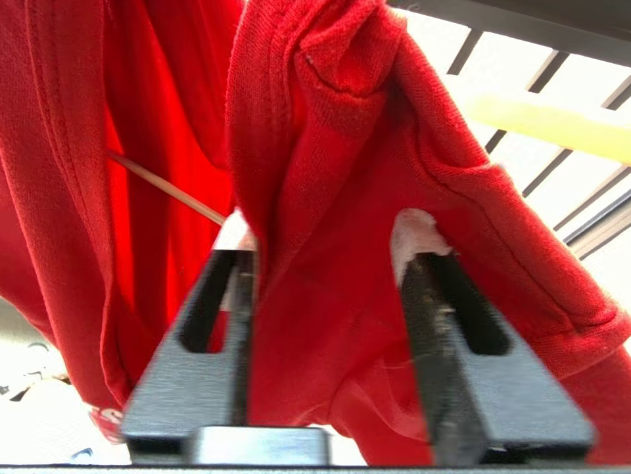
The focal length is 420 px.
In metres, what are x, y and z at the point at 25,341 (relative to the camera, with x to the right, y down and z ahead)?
(-0.828, 0.297, 1.153)

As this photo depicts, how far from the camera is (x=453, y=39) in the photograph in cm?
59.8

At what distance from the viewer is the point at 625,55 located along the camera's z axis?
0.551 meters

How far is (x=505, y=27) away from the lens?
0.528 metres

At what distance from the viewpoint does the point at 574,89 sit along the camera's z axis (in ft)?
2.103

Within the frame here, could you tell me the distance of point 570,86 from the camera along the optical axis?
25.02 inches

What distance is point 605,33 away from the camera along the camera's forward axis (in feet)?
1.736

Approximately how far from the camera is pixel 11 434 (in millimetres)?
780

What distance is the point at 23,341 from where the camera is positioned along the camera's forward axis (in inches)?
45.37

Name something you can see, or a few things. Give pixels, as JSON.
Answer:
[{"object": "garment", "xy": [329, 197]}]
